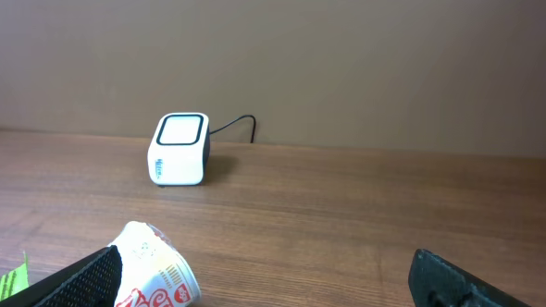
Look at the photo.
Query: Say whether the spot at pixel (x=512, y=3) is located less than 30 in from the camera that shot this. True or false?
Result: True
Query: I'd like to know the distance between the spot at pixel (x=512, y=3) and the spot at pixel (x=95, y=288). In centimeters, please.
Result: The distance is about 64.5 cm.
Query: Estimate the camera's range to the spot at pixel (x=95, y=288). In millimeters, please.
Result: Maybe 80 mm.
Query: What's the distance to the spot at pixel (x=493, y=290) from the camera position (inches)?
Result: About 2.7 in from the camera.
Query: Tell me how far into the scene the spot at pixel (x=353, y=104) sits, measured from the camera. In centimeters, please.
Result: Roughly 58.5 cm from the viewpoint.
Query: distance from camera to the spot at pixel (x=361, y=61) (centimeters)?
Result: Its depth is about 54.7 cm.
